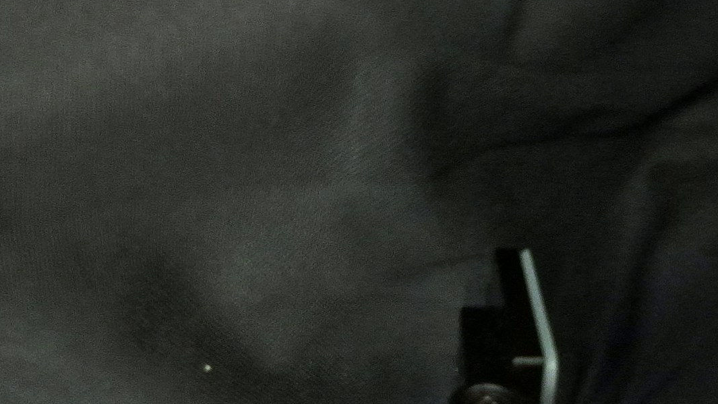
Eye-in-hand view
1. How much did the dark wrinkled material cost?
Can't tell from a photo.
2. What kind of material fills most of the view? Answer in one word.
Fabric
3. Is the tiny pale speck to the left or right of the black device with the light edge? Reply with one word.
Left
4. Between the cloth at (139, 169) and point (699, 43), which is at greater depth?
My answer is point (699, 43).
